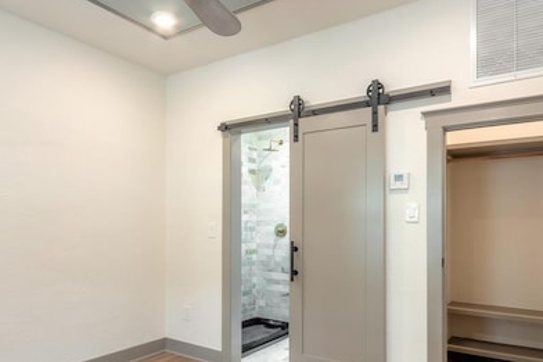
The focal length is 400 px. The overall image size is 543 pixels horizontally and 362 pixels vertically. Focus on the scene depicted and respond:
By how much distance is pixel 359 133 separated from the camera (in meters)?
3.19

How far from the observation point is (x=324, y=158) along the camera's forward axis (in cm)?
333

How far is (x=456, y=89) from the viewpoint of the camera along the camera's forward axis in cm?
290

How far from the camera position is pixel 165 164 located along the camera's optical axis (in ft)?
14.1

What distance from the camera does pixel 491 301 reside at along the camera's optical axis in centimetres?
412

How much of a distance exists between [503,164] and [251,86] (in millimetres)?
2627

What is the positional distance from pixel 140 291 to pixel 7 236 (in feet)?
4.60

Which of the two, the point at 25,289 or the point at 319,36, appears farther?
the point at 319,36

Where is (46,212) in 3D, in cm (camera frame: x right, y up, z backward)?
(-186, -27, -313)

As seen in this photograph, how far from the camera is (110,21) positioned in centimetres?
321

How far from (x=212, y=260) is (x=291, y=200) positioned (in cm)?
107

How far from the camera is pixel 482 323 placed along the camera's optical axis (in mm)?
4128

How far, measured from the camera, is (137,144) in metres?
4.01

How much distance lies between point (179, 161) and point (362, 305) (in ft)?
7.77

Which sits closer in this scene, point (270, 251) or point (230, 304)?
point (230, 304)

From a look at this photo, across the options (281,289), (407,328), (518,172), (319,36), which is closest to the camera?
(407,328)

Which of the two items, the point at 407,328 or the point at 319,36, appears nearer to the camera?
the point at 407,328

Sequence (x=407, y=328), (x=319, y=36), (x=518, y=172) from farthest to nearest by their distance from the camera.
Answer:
(x=518, y=172) → (x=319, y=36) → (x=407, y=328)

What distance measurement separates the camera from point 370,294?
9.86 feet

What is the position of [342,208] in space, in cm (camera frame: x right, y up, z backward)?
(56, -23, -321)

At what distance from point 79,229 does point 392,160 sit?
2676mm

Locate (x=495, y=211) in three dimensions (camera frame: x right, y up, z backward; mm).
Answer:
(2243, -327, -4186)

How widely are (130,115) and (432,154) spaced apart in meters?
2.79
